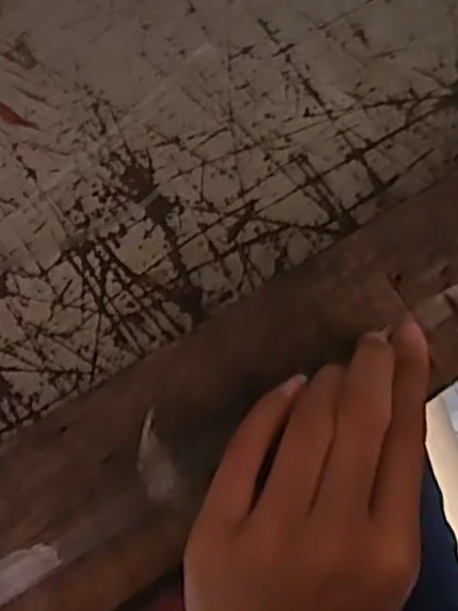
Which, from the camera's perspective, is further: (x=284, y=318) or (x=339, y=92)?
(x=339, y=92)

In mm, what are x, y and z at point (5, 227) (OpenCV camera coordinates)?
(-104, -36, 311)

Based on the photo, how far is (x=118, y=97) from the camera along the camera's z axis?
325 millimetres

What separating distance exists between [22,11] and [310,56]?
5.91 inches

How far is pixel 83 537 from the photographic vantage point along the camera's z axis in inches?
9.97

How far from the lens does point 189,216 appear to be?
322mm

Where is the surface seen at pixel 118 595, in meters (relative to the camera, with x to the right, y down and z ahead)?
(-0.040, 0.097, 0.255)

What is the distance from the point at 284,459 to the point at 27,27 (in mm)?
240

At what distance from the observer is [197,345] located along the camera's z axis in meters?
0.26

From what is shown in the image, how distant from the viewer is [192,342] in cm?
26.2

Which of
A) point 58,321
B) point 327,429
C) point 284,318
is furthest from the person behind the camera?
point 58,321

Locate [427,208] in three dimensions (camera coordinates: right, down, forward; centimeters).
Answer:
(7.9, -4.0, 28.6)

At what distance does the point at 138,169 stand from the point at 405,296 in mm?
132

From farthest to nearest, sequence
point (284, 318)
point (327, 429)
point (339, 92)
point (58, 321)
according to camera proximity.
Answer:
point (339, 92)
point (58, 321)
point (284, 318)
point (327, 429)

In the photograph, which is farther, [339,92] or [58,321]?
[339,92]

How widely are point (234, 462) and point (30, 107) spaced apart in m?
0.19

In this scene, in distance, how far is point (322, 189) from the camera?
33.3cm

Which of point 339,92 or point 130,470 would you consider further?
point 339,92

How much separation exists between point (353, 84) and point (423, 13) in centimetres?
5.8

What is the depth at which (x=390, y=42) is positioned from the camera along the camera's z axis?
34.9 cm

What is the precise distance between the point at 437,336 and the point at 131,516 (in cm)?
13.3

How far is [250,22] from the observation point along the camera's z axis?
0.34m

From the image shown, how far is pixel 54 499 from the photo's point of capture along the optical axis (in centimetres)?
25.1
